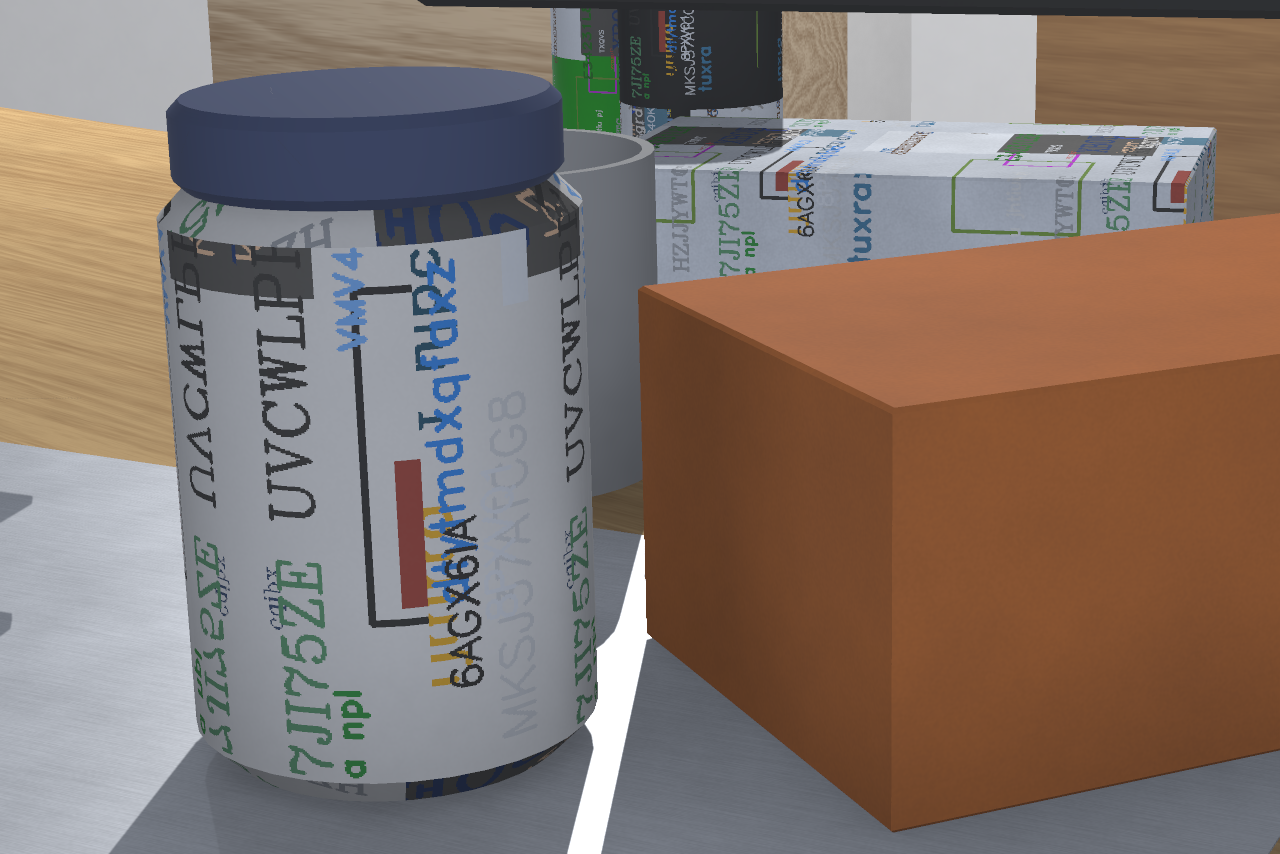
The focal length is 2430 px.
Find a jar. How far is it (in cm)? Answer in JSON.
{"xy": [381, 426], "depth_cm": 39.3}
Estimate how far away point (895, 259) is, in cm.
48.9
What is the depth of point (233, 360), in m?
0.40
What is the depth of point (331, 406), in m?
0.39
